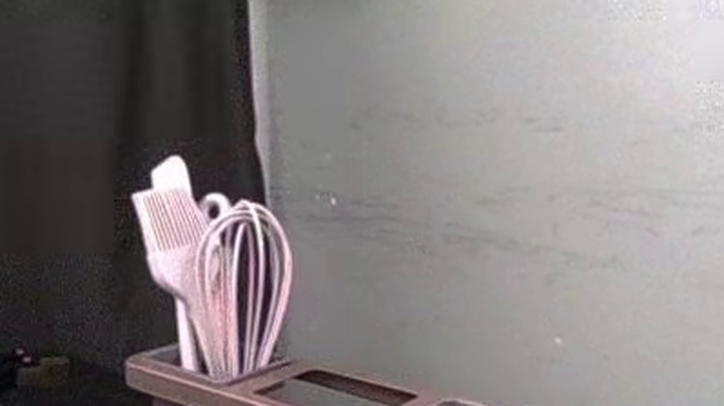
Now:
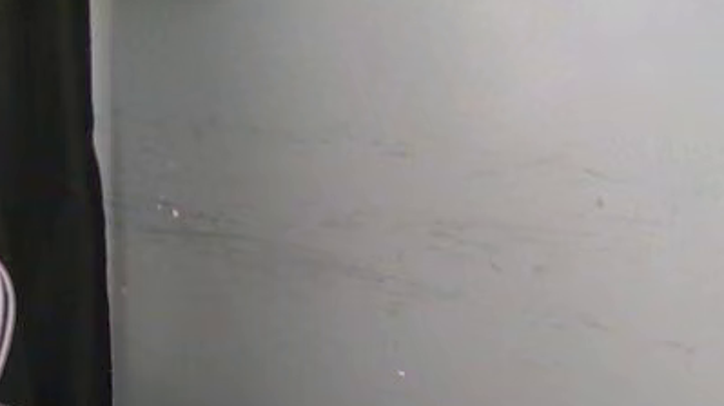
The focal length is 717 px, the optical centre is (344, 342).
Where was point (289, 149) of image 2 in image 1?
[442, 133]
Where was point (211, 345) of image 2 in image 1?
[369, 323]
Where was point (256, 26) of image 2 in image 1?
[407, 20]
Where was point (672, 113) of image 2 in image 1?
out of view
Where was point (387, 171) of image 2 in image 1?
[540, 147]
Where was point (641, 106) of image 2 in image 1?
out of view
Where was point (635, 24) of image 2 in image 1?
out of view
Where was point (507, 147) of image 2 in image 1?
[662, 114]
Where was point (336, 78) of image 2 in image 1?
[487, 62]
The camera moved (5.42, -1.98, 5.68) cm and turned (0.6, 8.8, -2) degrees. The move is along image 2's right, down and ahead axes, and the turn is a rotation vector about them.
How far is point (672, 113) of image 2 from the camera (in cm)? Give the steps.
Same point in image 1: out of view, so can't triangulate
Estimated depth ≈ 60.9 cm
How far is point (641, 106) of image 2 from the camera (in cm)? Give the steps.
Same point in image 1: out of view, so can't triangulate
Estimated depth ≈ 61.9 cm
